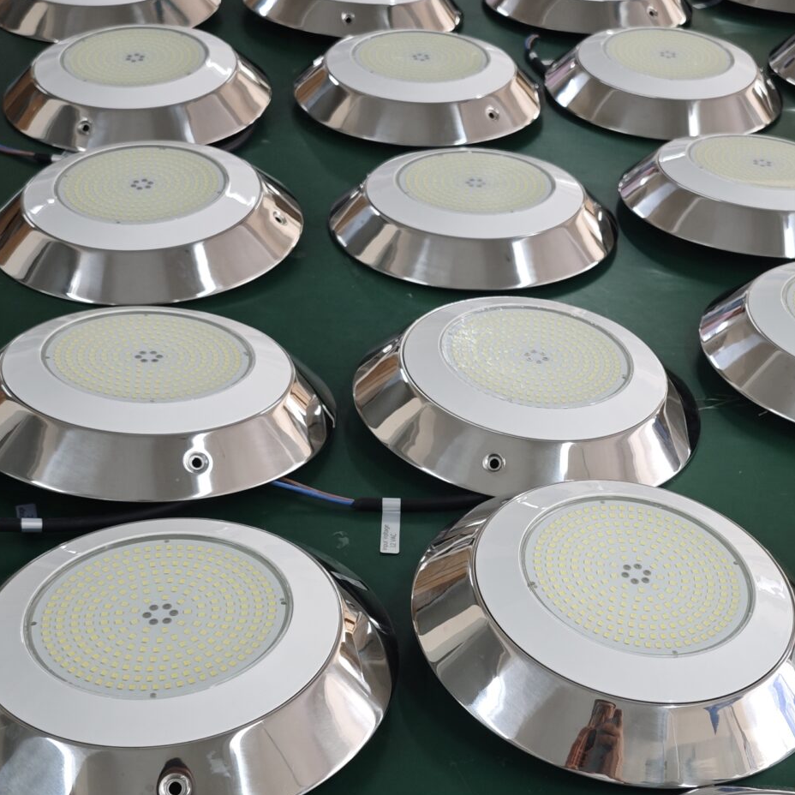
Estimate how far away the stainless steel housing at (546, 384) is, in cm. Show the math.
Edges: (353, 400), (691, 400)
Actual span ≈ 22.9 cm
Apparent span = 691 − 353 = 338 px
Focal length ≈ 1460 px
Depth = focal length × actual span / apparent span = 1460 × 22.9 / 338 = 98.9 cm
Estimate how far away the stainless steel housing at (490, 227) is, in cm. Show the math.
Edges: (330, 218), (612, 218)
Actual span ≈ 22.6 cm
Apparent span = 612 − 330 = 282 px
Depth = focal length × actual span / apparent span = 1460 × 22.6 / 282 = 117.0 cm
